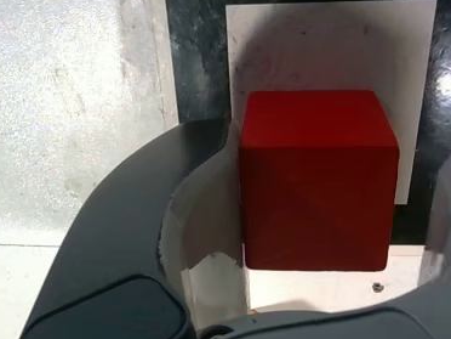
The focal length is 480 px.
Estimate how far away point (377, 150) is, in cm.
11.1
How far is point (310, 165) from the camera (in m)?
0.114
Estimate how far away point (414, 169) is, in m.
0.162
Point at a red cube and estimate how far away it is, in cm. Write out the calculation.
Position in the image: (317, 181)
Edge pixels: (240, 181), (395, 181)
Span in pixels = 395 - 240 = 155 px
True span ~ 3.7 cm
Distance from the camera = focal length * true span / span in pixels = 480 * 3.7 / 155 = 11.5 cm
